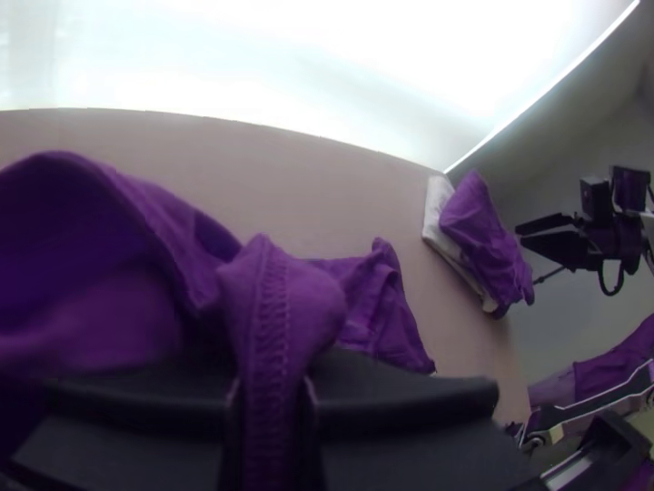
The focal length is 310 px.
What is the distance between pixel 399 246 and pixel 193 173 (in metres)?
0.352

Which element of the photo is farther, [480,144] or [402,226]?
[480,144]

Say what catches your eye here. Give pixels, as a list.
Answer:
- cloth (273, 318)

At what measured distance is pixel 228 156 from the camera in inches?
15.50

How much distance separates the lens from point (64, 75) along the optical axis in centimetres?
30.8

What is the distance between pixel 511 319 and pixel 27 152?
3.474 ft

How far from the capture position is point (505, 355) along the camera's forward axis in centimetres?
64.9

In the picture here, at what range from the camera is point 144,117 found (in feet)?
1.108

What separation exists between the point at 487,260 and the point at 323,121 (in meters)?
0.474

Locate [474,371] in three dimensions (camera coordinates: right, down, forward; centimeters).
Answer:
(29.9, 23.8, 53.1)

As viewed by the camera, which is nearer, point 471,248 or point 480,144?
point 471,248

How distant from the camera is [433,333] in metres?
0.490

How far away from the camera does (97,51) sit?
1.017 feet

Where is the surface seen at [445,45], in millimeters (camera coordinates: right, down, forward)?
(295, -451, 577)

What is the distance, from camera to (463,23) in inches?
20.60

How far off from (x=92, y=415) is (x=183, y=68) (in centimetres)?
54.4

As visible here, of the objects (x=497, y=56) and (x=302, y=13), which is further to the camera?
(x=497, y=56)

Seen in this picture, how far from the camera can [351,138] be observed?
794 mm
